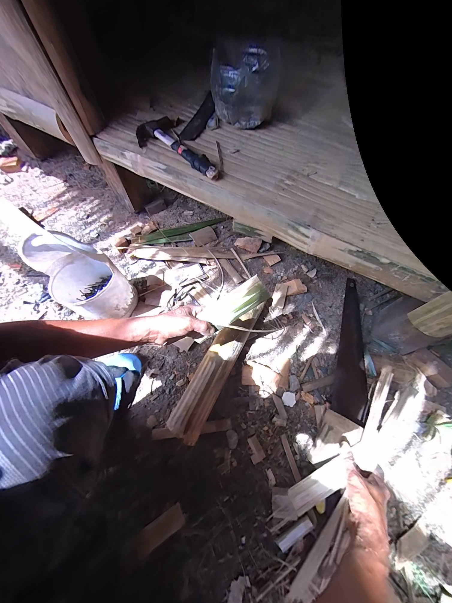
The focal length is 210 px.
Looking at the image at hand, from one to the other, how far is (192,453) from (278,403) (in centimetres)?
22.6

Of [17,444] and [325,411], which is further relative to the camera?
[325,411]

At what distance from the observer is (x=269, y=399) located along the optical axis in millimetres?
526

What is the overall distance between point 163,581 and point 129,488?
15.9cm

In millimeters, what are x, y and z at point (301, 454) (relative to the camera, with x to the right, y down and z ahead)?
(171, 349, 479)

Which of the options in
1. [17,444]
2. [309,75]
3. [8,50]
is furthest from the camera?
[309,75]

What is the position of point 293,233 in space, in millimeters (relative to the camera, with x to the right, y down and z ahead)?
(133, -133, 415)

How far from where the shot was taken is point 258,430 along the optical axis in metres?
0.492

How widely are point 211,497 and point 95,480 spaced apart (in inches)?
9.99

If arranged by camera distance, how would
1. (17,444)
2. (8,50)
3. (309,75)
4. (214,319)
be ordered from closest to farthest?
(17,444)
(214,319)
(8,50)
(309,75)

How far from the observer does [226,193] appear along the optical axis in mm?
443

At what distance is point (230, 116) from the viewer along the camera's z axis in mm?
547

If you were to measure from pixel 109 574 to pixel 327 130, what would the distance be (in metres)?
1.105

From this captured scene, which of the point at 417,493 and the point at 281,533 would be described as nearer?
the point at 281,533

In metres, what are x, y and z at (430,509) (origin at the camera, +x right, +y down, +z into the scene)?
(0.446, 0.453, 0.459)

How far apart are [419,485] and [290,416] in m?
0.310

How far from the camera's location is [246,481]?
45.3 cm

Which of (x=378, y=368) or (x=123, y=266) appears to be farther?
(x=123, y=266)

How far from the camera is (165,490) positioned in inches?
17.29

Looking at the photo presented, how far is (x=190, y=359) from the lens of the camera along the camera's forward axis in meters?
0.578

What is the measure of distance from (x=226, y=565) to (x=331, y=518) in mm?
218

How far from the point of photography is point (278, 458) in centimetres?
47.3

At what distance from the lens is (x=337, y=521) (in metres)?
0.388
